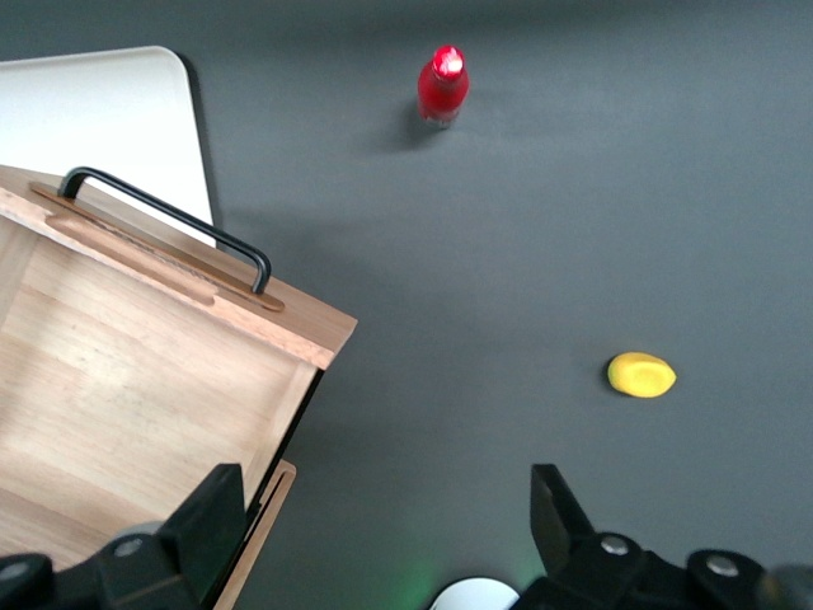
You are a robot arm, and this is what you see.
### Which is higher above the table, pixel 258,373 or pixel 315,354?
pixel 315,354

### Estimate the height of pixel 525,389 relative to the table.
around 0.0 cm

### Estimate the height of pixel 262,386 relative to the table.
around 20.6 cm

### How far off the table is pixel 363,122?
around 0.0 cm

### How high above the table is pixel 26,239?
around 21.3 cm

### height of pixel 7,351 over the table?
around 20.6 cm

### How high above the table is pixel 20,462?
around 20.9 cm

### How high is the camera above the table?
around 64.2 cm

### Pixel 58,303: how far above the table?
around 20.3 cm

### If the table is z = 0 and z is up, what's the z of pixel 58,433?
around 20.8 cm

